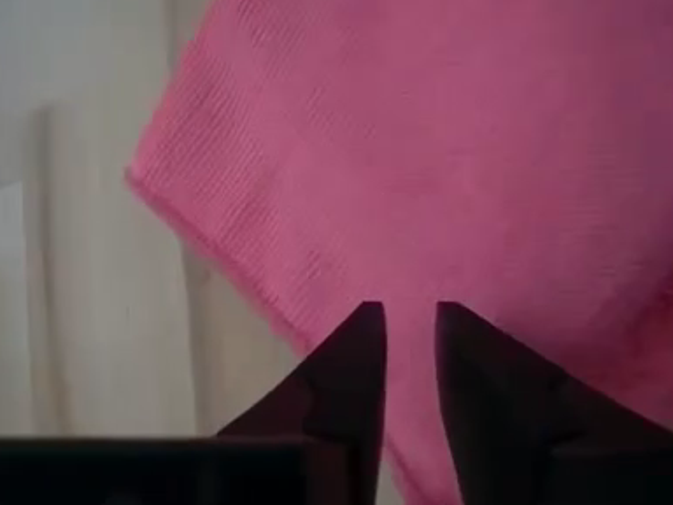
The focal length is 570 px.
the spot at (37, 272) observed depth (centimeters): 23.1
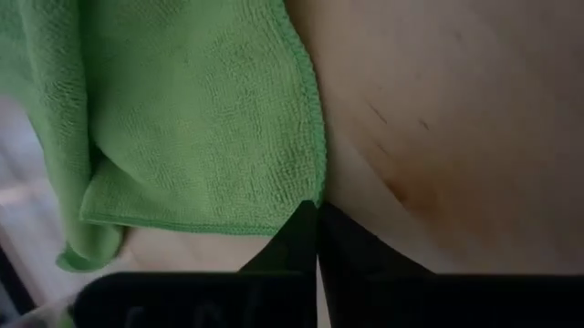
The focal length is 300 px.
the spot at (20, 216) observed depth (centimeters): 33.3
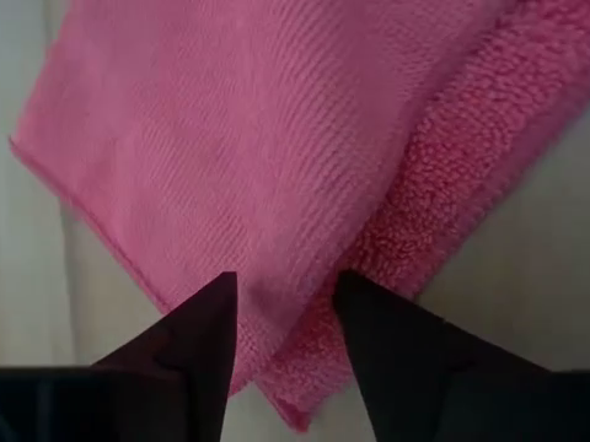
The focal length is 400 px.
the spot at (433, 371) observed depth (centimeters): 6.5
